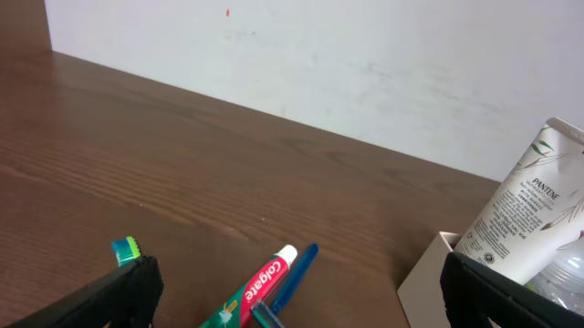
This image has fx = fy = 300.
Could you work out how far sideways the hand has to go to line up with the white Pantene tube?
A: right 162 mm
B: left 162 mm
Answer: A
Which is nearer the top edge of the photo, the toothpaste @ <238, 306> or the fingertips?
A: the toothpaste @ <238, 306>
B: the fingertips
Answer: B
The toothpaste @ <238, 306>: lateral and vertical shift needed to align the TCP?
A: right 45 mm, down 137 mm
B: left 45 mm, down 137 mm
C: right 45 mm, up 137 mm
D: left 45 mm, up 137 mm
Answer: B
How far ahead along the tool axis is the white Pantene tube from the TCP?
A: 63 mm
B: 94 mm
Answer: B
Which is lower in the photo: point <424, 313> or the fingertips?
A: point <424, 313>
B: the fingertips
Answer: A
